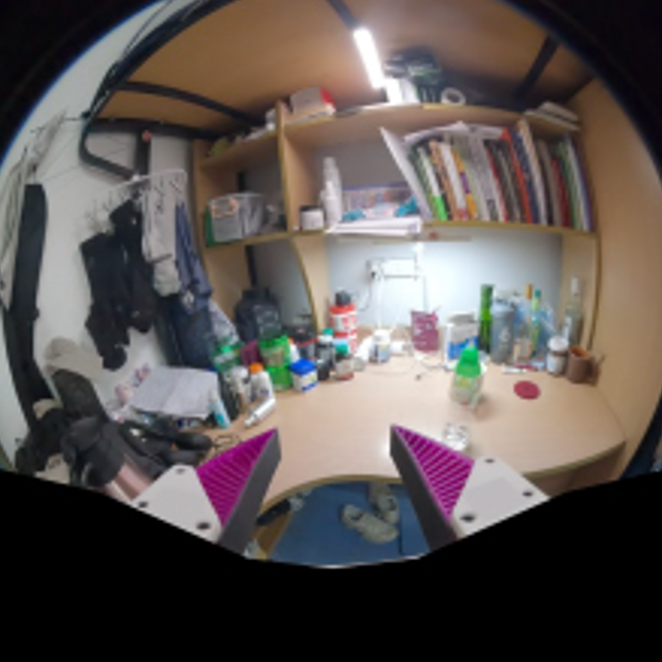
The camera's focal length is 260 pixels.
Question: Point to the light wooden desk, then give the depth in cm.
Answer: [358, 421], 63 cm

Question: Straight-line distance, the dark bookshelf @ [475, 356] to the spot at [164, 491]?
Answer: The camera can't see the dark bookshelf from here.

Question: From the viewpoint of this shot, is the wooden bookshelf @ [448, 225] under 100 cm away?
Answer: yes

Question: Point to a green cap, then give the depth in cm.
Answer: [467, 361], 42 cm

